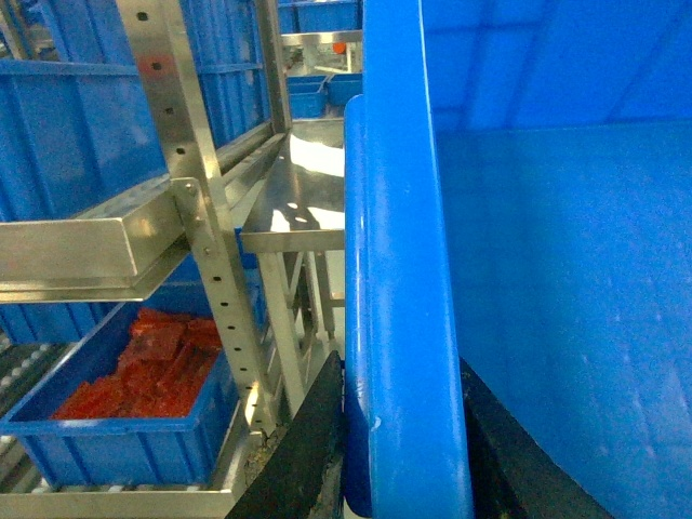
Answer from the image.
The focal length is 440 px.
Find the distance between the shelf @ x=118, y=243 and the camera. 487mm from the camera.
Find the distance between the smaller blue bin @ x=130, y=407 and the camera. 861mm from the camera.
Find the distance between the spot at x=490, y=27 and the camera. 211mm from the camera.
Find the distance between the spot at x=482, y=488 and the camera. 80mm from the camera.
